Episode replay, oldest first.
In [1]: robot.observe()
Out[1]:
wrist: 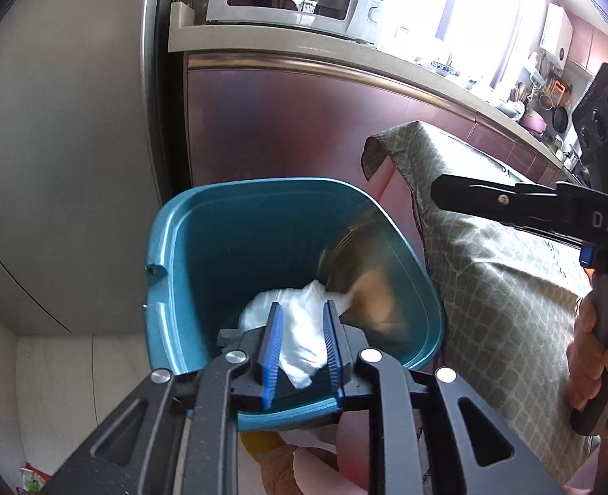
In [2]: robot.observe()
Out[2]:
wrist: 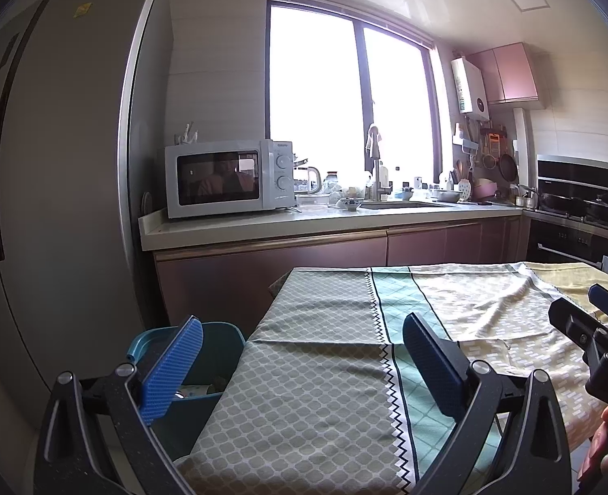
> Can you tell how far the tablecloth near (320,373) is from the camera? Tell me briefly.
The tablecloth near (320,373) sits 23.2 cm from the camera.
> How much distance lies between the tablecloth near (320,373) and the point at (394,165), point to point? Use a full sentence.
The distance separating the tablecloth near (320,373) and the point at (394,165) is roughly 145.2 cm.
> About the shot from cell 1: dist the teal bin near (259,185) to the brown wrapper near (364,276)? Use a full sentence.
The teal bin near (259,185) and the brown wrapper near (364,276) sit about 13.3 cm from each other.
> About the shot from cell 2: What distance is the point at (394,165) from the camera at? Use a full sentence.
Judging by eye, the point at (394,165) is 141.8 cm from the camera.
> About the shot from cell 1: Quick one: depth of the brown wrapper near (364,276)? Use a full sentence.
The distance from the camera to the brown wrapper near (364,276) is 24.2 cm.
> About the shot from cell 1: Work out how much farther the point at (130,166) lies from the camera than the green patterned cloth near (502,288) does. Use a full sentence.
The depth of the point at (130,166) exceeds that of the green patterned cloth near (502,288) by 16.8 cm.
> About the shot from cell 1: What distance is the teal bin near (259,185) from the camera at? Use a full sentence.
The estimated depth of the teal bin near (259,185) from the camera is 21.5 cm.
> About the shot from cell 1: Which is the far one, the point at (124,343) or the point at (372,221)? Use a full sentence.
Of the point at (124,343) and the point at (372,221), the camera is farther from the point at (124,343).
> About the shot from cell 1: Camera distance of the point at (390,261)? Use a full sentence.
The distance from the camera to the point at (390,261) is 21.4 cm.
